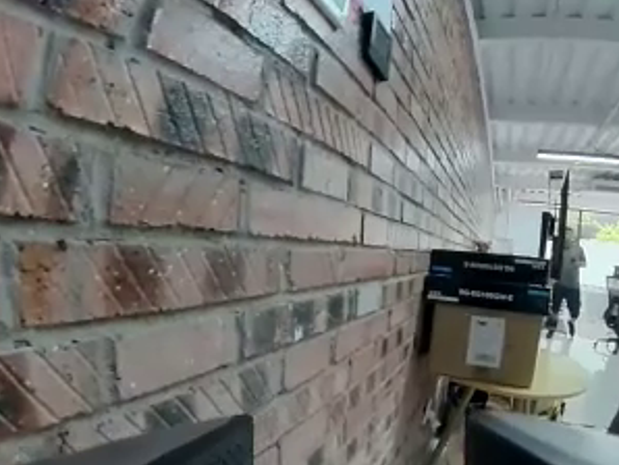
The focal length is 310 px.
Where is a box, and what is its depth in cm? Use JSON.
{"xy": [478, 343], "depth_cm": 86.9}
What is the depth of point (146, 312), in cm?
19.2
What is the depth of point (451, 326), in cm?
89.9
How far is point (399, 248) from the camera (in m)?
0.68
